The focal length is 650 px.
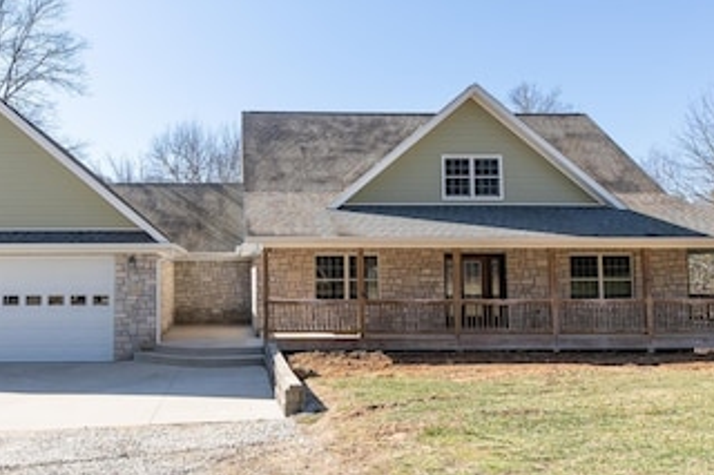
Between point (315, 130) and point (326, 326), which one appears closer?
point (326, 326)

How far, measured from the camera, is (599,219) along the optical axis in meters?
16.0

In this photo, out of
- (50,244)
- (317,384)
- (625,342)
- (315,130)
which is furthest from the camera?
(315,130)

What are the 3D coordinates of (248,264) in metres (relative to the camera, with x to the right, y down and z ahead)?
(-3.58, 0.87, 20.79)

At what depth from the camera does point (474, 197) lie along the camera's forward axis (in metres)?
16.6

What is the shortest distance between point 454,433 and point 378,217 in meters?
8.38

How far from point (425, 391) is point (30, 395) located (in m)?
6.24

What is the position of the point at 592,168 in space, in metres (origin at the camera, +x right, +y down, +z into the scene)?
(6.63, -1.99, 19.73)

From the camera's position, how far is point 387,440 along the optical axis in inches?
283

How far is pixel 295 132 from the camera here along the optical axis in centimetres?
2064

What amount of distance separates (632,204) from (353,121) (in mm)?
8506

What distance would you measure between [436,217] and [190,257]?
8.17 metres

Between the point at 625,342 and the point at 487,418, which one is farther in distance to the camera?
the point at 625,342

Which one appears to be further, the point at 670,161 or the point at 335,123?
the point at 670,161

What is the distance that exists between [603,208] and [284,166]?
863cm

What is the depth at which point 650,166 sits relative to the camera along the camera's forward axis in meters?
36.2

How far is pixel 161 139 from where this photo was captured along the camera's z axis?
41.0 meters

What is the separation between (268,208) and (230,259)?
5.19 metres

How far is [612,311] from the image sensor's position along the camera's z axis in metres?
15.9

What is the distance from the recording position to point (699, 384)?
1128 centimetres

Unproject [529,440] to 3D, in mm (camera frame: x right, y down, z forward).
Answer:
(1795, 2164, 7205)

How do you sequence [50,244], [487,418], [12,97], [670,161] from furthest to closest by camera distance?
[670,161] > [12,97] > [50,244] > [487,418]

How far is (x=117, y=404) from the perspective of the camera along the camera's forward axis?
923 centimetres
